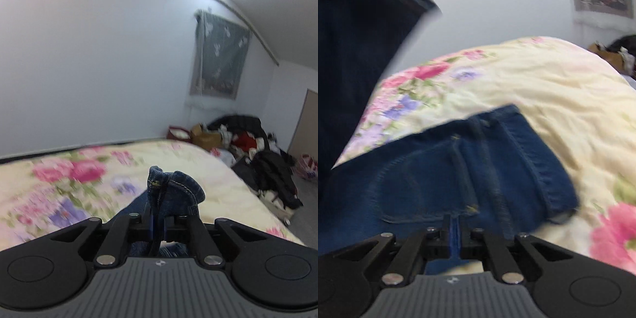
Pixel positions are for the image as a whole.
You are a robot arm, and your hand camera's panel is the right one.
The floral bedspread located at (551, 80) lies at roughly 42.4 centimeters from the camera.
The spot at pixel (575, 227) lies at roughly 21.2 centimeters from the camera.
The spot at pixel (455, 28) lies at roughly 140.6 centimeters from the camera.
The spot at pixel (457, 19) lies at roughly 135.1 centimeters from the camera.
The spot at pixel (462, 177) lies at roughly 28.0 centimeters from the camera.
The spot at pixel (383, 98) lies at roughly 55.9 centimeters from the camera.
